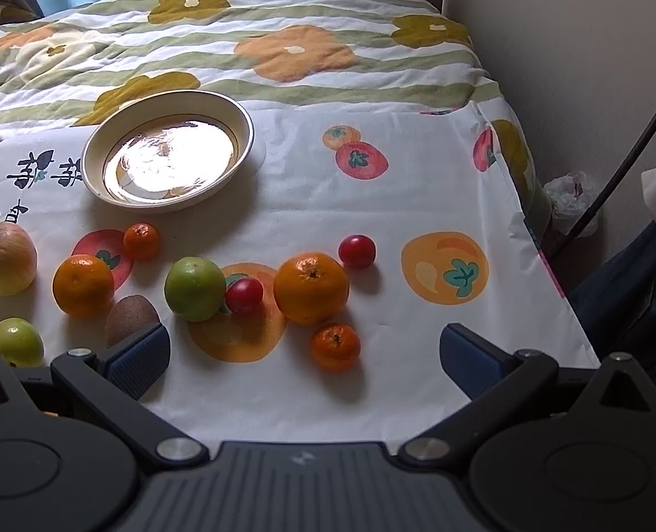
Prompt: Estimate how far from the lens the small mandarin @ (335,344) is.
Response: 32.0 centimetres

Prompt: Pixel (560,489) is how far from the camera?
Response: 4.7 centimetres

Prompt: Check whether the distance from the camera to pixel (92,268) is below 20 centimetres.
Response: no

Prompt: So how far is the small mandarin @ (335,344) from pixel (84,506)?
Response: 28.2 centimetres

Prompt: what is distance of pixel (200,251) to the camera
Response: 39.3 centimetres

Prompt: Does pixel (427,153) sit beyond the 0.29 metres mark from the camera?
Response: yes

